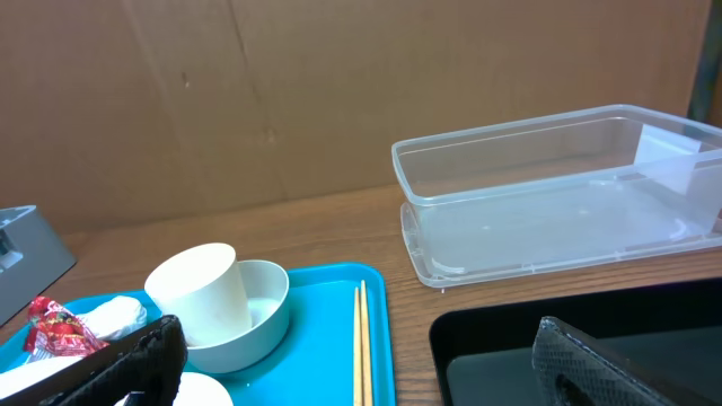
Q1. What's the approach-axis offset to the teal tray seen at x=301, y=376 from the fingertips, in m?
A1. 0.149 m.

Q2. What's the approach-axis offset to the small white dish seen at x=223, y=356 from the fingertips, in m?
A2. 0.147 m.

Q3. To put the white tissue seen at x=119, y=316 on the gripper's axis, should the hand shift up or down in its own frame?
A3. Down.

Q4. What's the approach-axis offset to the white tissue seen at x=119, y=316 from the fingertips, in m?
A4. 0.218 m.

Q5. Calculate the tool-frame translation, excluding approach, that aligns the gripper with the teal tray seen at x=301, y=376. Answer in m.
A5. Left by 0.049 m; down by 0.193 m.

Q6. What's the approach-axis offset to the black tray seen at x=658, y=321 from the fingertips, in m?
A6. 0.147 m.

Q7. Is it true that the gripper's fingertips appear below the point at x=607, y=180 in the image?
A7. Yes.

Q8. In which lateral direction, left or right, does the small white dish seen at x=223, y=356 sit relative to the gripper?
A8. Left.

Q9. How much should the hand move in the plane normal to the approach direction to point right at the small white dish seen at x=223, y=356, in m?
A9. Left by 0.111 m; down by 0.170 m.

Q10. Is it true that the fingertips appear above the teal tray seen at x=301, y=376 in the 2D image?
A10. Yes.

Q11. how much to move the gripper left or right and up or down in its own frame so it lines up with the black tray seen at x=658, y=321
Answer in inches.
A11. Right by 9.2 in; down by 5.2 in.

